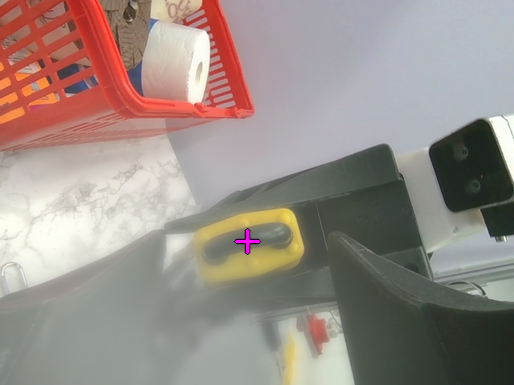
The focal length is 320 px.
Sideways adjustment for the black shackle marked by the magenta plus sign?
right: 0.2 cm
